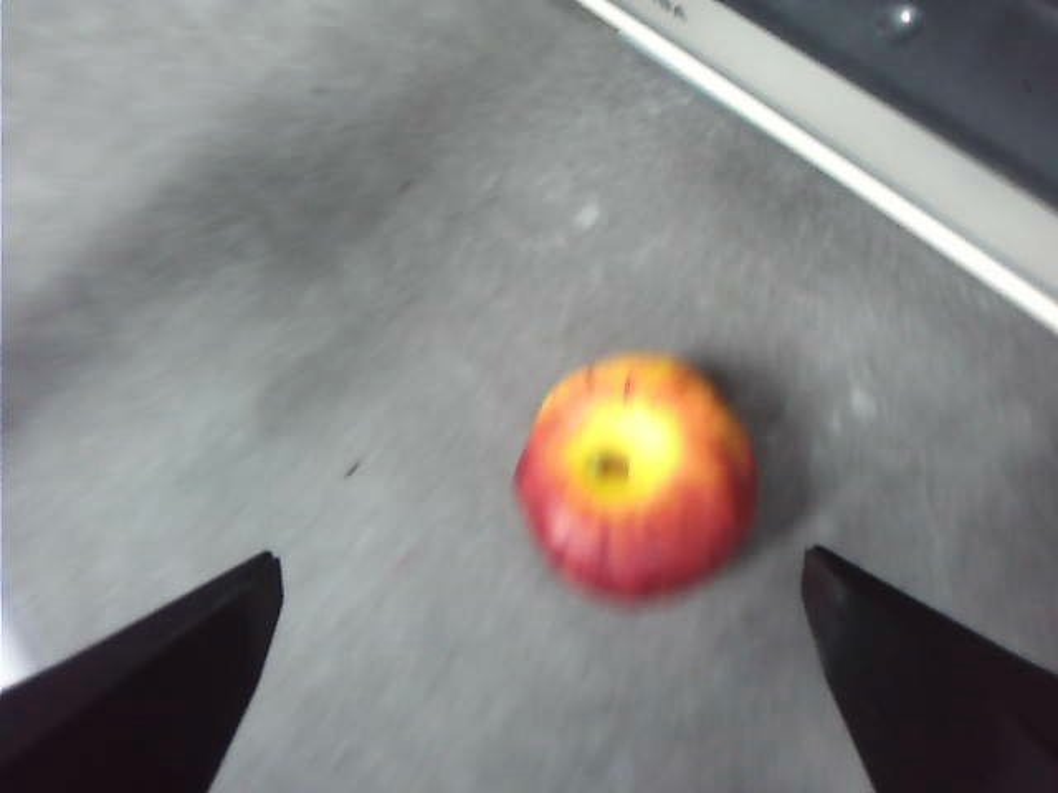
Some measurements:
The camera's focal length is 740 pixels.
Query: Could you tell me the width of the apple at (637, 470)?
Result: 6.6 cm
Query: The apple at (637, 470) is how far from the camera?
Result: 20.3 cm
